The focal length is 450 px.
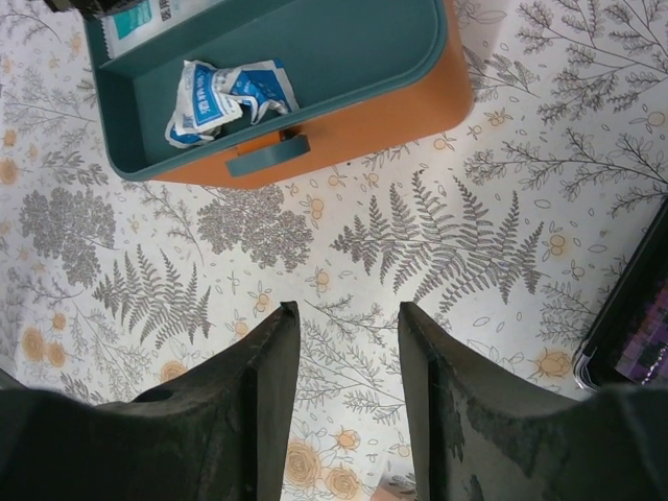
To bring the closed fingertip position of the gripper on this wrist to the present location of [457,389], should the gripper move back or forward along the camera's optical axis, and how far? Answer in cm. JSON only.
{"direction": "back", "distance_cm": 7.3}

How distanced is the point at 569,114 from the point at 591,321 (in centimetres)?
13.8

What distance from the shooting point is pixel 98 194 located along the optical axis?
47.8cm

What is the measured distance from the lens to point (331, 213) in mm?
367

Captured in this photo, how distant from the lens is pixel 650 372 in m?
0.238

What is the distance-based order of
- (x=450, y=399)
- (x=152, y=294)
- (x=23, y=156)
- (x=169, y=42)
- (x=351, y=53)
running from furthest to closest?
(x=23, y=156), (x=152, y=294), (x=169, y=42), (x=351, y=53), (x=450, y=399)

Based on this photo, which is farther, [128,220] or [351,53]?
[128,220]

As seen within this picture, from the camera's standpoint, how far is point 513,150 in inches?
12.10

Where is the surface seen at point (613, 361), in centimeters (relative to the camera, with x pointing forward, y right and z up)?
(25.3, 16.2, -6.5)

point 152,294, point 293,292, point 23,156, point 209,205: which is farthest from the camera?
point 23,156

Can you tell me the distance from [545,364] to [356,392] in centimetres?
14.6

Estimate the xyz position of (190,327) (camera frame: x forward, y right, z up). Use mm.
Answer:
(433, -136, -73)

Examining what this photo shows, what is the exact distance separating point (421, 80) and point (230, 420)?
18.1 cm

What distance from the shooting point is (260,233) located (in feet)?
1.300

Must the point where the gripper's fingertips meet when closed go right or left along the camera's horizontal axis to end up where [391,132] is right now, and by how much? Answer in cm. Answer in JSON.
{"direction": "right", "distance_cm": 3.2}

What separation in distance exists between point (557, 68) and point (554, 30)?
0.082ft

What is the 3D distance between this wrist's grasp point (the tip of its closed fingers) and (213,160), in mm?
157

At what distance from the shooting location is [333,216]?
0.366m

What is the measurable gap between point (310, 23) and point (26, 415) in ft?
0.845

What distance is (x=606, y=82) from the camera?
0.282 metres

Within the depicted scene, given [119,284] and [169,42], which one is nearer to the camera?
[169,42]

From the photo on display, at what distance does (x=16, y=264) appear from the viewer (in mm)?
541

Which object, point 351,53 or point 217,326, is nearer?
point 351,53

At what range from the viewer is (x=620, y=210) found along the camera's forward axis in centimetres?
28.1

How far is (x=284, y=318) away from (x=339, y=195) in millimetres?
247

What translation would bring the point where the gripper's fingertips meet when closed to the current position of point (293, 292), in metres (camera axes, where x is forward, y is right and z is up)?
(0.236, -0.039, -0.016)

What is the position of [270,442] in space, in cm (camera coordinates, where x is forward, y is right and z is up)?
(9.7, -1.4, -4.1)
